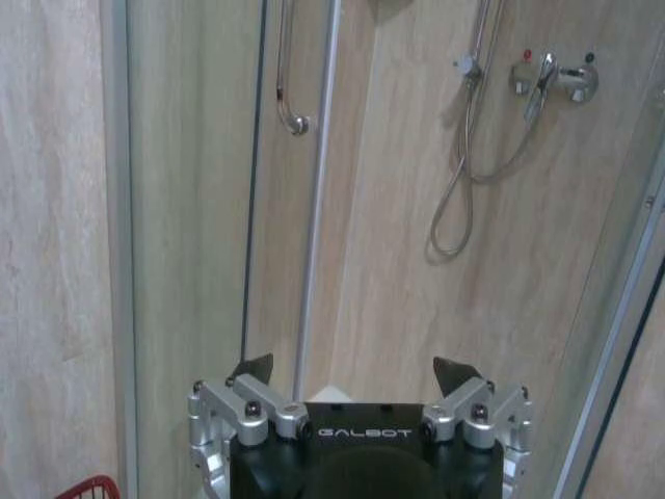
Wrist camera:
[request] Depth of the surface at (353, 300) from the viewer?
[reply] 136.9 centimeters
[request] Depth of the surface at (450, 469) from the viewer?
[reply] 11.7 centimeters
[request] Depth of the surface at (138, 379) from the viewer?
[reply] 73.1 centimeters
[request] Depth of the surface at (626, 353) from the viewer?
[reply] 57.3 centimeters
